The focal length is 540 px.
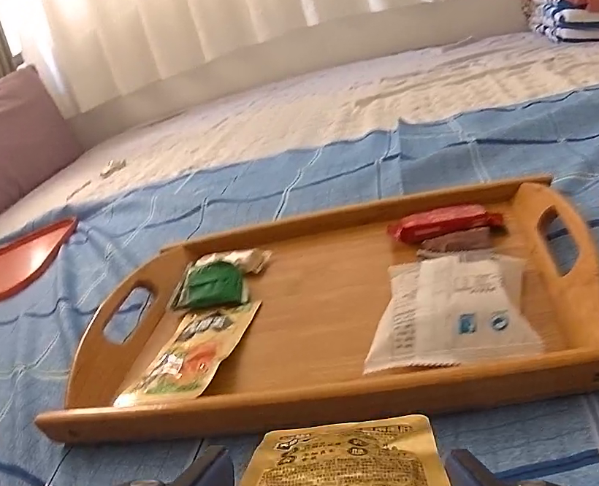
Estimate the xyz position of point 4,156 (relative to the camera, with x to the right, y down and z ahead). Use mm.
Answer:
(-873, -284, 1446)

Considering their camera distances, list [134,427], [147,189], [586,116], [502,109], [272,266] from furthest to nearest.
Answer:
1. [147,189]
2. [502,109]
3. [586,116]
4. [272,266]
5. [134,427]

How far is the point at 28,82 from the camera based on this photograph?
1.60m

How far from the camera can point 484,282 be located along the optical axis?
11.64 inches

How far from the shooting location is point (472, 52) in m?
1.26

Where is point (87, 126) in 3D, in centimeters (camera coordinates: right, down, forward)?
(-73.8, -42.3, 178.5)

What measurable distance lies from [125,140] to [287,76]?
527 millimetres

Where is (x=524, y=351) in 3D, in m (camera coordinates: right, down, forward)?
(0.112, 0.052, 0.253)

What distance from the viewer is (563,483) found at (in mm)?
197

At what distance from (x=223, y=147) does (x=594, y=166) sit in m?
0.70

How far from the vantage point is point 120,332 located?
447mm

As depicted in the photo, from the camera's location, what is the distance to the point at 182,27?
63.16 inches

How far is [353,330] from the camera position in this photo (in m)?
0.34

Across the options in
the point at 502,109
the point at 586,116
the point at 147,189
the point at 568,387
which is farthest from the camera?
the point at 147,189

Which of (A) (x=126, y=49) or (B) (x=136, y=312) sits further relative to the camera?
(A) (x=126, y=49)

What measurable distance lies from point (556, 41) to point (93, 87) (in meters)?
1.42

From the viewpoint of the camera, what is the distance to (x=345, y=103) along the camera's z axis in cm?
106.2

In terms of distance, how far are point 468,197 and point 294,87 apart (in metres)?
1.07

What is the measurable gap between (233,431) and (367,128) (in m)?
0.63

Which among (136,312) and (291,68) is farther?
(291,68)

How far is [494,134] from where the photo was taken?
0.57m

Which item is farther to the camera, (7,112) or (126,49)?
(126,49)

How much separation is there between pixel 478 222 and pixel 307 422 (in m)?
0.21
